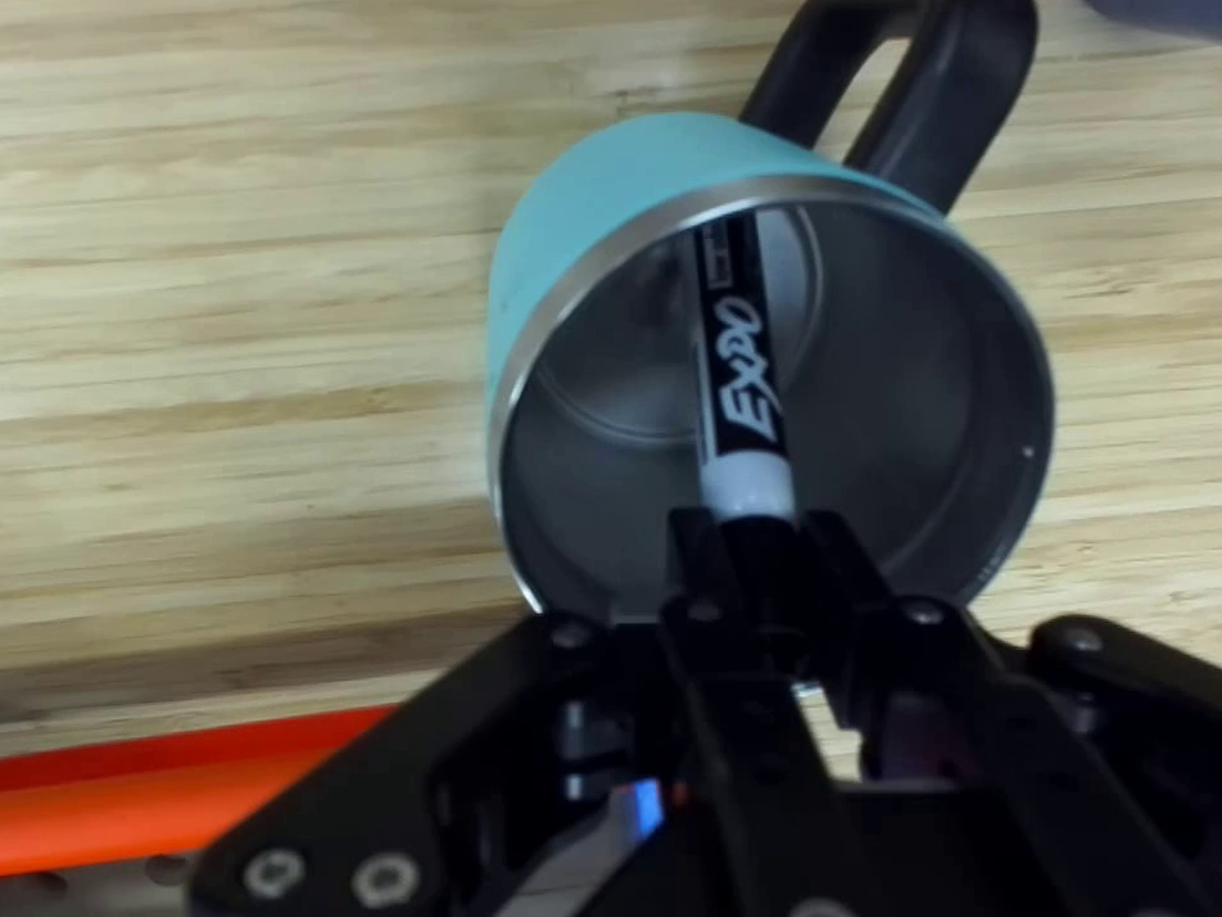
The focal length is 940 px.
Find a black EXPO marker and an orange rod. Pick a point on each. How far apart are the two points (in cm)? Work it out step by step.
Black EXPO marker: at (745, 471), depth ≈ 16.5 cm
Orange rod: at (112, 818), depth ≈ 22.5 cm
Gap in the image plane ≈ 16.4 cm
Depth gap = 22.5 − 16.5 = 6.0 cm
Straight-line distance = √(gap in the image plane² + depth gap²) = √(16.4² + 6.0²) = 17.5 cm
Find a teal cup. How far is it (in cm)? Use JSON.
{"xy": [905, 337], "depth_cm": 19.9}
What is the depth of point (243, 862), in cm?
8.3
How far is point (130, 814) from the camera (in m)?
0.225
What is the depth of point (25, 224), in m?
0.229
